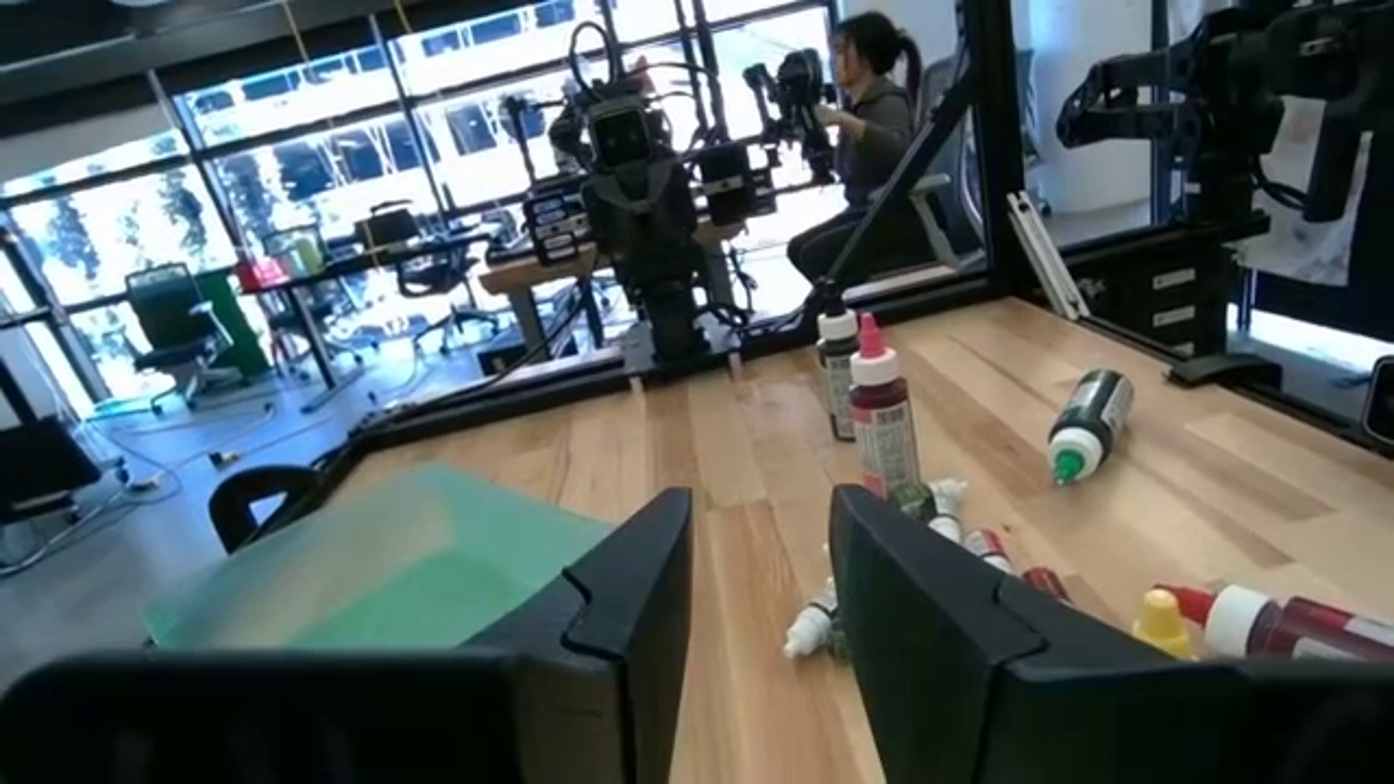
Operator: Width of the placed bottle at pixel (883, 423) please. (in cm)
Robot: approx. 3.4 centimeters
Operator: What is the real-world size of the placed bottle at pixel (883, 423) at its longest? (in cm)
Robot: approx. 10.9 centimeters
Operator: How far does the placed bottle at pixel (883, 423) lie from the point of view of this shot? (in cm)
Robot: approx. 41.5 centimeters
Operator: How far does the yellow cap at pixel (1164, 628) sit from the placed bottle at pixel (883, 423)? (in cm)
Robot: approx. 25.8 centimeters
